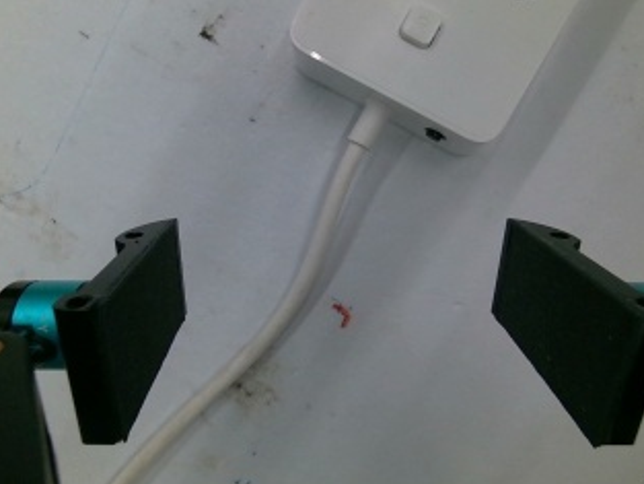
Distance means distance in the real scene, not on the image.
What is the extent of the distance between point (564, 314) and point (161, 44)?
0.620ft

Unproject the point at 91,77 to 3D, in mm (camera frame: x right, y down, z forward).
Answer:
(-105, -75, 198)

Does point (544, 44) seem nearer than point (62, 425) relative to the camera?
Yes

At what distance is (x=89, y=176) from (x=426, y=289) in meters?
0.160

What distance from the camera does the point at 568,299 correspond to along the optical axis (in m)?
0.087

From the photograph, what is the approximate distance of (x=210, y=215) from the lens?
197mm

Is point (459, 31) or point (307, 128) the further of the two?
point (307, 128)

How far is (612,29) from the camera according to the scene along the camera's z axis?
0.601 ft

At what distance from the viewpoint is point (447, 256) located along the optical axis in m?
0.192

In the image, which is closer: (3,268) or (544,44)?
(544,44)

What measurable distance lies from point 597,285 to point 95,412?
0.292ft

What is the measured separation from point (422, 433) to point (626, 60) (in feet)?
0.573

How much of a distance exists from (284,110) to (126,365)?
14.1 centimetres

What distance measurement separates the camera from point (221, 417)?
0.201 m

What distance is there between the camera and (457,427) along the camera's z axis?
0.195m

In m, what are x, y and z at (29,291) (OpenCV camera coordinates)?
(-0.055, 0.009, 0.081)

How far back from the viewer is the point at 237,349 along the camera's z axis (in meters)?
0.199

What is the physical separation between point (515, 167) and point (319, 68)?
0.090m

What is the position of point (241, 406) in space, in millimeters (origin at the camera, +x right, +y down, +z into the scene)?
(-37, 75, 200)

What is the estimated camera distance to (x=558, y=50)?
0.185 metres

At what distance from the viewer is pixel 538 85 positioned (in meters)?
0.186
